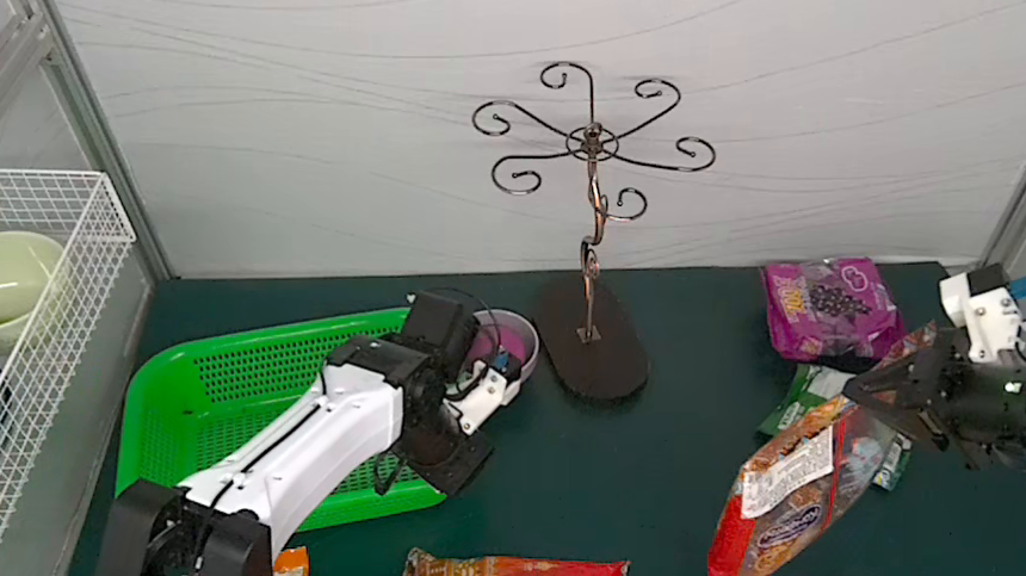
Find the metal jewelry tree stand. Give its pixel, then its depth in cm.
(592, 334), 114.5 cm
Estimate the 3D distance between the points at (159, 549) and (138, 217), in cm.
77.6
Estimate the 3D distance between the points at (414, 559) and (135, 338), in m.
0.55
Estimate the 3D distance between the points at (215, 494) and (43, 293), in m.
0.29
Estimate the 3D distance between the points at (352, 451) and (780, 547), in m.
0.41
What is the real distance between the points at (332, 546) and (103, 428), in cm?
38.7
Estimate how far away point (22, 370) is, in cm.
64.7
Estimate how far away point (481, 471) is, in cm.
82.5
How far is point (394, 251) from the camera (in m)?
1.26
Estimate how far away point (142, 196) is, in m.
1.16
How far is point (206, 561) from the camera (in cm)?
52.8
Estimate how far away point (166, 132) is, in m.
1.09
